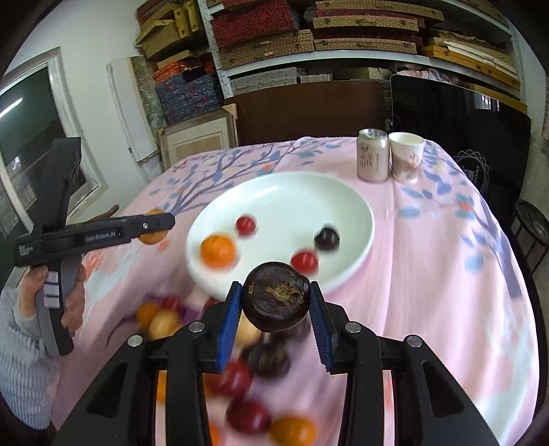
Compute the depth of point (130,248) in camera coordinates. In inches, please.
It's 14.3 inches away.
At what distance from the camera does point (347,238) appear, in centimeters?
Roughly 26.4 centimeters from the viewpoint.
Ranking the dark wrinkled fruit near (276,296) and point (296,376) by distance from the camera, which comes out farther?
Point (296,376).
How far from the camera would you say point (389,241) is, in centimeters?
Around 25.4 centimeters.
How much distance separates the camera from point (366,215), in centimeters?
26.0 centimeters.
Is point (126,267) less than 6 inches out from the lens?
Nope.
